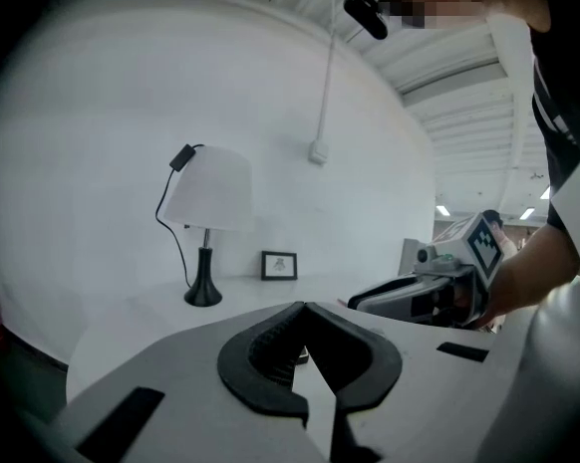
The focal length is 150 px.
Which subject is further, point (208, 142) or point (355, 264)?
point (355, 264)

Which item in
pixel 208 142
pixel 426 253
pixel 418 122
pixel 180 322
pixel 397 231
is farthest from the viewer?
pixel 418 122

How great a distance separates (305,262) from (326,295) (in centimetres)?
20.9

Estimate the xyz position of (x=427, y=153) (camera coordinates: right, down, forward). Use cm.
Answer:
(167.1, -96.2, 131.4)

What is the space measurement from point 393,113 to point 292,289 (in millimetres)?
1598

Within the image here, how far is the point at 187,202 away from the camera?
253mm

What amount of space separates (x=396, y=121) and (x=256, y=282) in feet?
5.293

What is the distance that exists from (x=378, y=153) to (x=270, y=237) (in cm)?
90.3

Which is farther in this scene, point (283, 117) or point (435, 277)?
point (283, 117)

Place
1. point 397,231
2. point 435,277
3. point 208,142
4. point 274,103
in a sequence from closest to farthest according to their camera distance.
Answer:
point 435,277, point 208,142, point 274,103, point 397,231

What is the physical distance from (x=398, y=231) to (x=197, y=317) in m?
1.293

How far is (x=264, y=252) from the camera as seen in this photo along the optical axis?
58.7 cm

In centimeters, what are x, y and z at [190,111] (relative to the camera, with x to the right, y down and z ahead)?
(-38.1, -44.8, 42.4)

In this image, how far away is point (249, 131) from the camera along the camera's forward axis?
0.526m

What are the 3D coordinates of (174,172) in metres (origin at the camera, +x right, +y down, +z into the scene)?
(-0.398, -0.199, 0.437)

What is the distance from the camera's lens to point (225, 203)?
11.11 inches

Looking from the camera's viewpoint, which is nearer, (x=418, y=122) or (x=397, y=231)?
(x=397, y=231)

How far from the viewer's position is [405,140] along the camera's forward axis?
1.034 metres

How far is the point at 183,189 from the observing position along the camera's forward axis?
259 millimetres

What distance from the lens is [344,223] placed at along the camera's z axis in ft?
2.496

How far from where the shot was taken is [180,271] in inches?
18.46

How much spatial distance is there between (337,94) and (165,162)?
952mm

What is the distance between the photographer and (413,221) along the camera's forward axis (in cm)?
114.1
